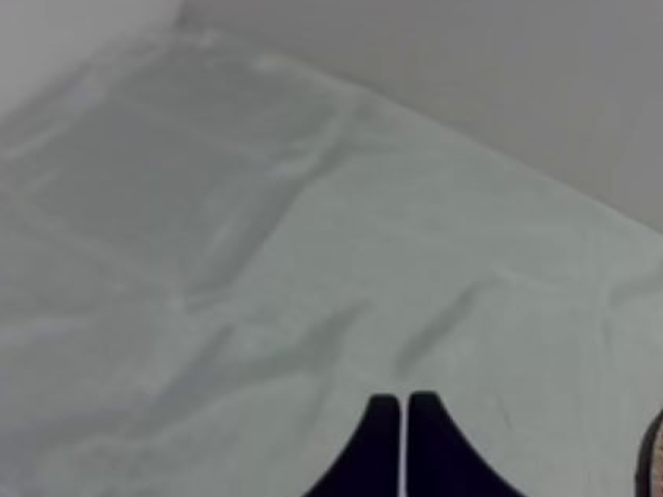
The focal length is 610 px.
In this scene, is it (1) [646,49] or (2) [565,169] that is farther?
(2) [565,169]

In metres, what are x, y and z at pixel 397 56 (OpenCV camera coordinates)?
(0.070, -0.215, 0.656)

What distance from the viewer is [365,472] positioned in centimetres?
8.6

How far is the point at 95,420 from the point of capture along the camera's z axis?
302 millimetres

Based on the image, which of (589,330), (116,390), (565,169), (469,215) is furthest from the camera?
(565,169)

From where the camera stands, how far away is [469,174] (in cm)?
61.1

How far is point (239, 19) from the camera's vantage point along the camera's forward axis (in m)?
0.69

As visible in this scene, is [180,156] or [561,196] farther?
[561,196]

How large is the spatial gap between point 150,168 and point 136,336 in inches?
7.03

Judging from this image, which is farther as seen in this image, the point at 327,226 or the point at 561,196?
the point at 561,196

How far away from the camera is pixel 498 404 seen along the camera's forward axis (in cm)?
38.3

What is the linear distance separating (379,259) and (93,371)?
23.2 cm

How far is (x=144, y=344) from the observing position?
352mm

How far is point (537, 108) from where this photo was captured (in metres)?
0.63

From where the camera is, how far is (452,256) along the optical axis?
498 millimetres

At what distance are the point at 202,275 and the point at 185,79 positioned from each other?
28.6 centimetres

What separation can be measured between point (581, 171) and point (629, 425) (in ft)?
1.11

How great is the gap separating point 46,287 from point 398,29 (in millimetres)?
461

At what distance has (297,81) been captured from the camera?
659 millimetres

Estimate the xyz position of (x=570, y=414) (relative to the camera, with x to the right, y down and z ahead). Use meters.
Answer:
(0.166, 0.116, 0.392)

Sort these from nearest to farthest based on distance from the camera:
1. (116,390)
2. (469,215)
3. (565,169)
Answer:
1. (116,390)
2. (469,215)
3. (565,169)

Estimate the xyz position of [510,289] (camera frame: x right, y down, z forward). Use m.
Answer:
(0.145, 0.033, 0.483)

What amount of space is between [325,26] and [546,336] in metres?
0.42
